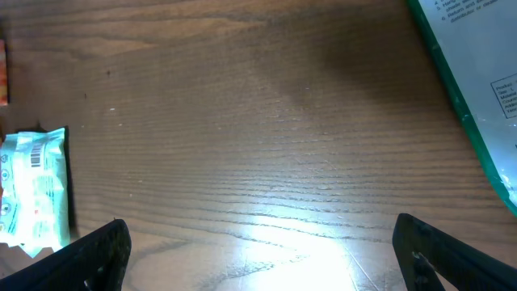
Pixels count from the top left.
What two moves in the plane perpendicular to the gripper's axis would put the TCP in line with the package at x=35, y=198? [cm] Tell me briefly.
The gripper should go 23.0cm left and 9.1cm down.
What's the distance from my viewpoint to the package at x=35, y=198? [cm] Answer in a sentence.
The range from the camera to the package at x=35, y=198 is 26.8cm.
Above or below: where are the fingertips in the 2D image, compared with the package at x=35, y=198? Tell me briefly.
The fingertips appear below the package at x=35, y=198 in the 2D image.
